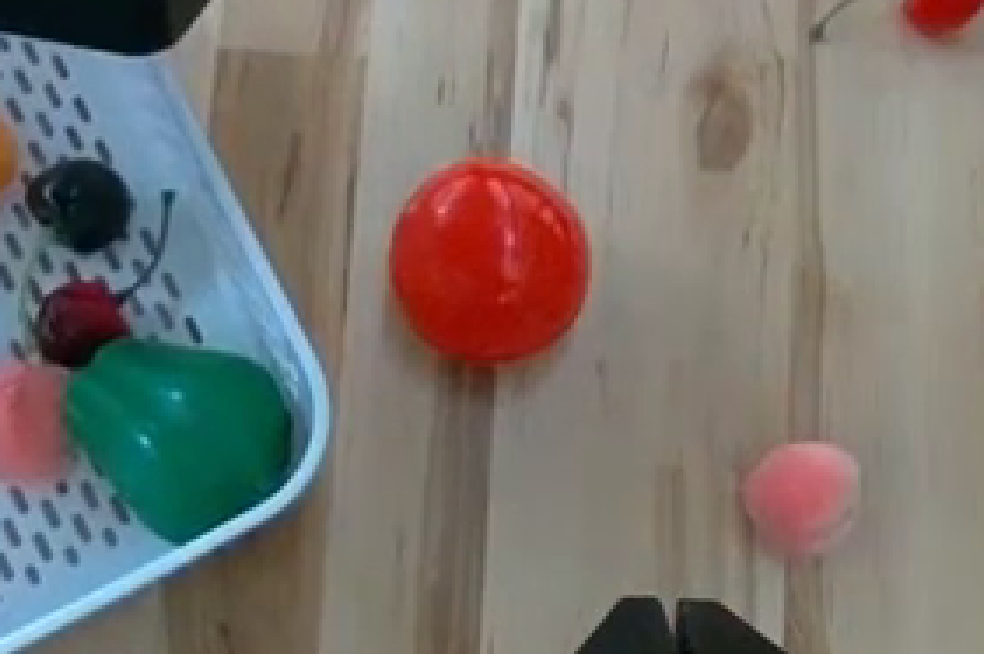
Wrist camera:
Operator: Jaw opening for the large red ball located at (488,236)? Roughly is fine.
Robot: Probably around 52 mm.
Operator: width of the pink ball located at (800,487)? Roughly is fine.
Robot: Probably around 32 mm.
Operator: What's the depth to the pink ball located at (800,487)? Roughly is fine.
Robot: The pink ball located at (800,487) sits about 315 mm away.
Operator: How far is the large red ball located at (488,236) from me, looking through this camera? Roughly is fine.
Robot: Close to 296 mm.
